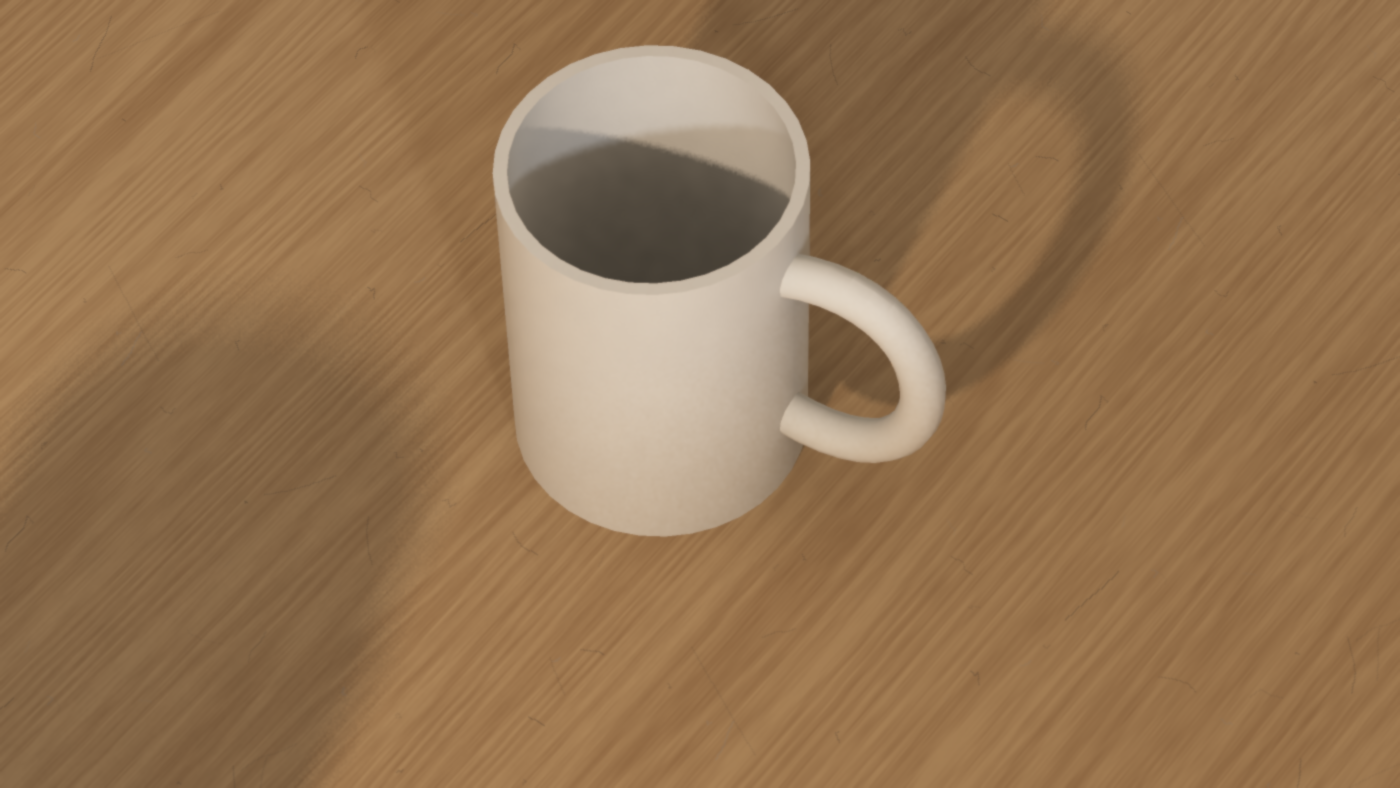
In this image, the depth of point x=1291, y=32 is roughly 1043 millimeters.
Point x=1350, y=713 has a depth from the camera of 932 millimeters.
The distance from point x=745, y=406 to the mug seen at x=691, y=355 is 29 millimeters.
